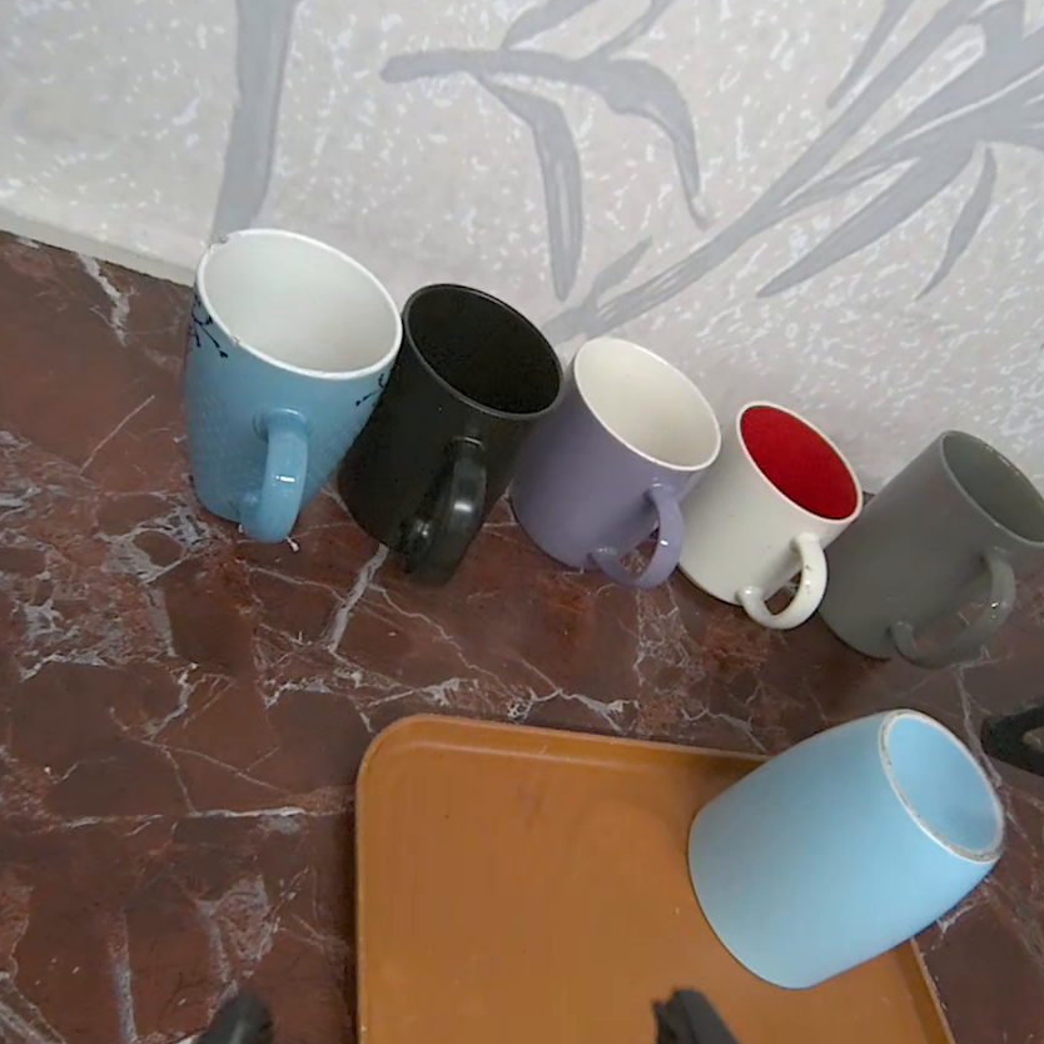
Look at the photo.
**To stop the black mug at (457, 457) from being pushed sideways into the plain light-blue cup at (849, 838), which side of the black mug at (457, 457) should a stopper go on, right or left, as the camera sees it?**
right

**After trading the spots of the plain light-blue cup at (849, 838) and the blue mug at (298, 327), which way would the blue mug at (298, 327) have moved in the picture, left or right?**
right

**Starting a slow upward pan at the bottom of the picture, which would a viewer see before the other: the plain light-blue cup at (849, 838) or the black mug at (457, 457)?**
the plain light-blue cup

